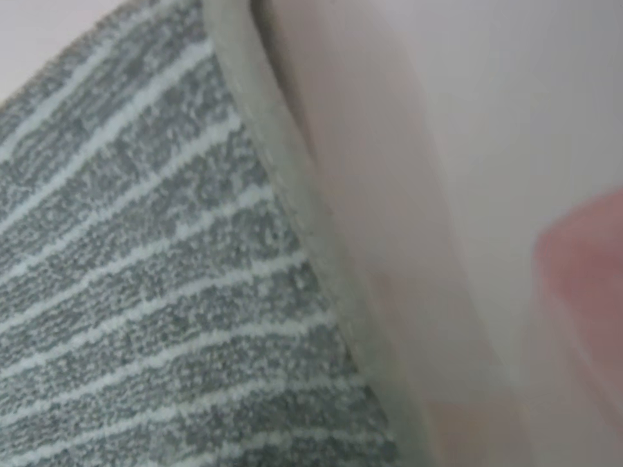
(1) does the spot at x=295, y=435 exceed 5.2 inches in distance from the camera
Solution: no
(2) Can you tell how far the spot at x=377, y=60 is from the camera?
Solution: 96 millimeters
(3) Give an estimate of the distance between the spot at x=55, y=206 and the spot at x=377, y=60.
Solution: 85 millimeters
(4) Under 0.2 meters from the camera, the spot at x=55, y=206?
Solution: yes
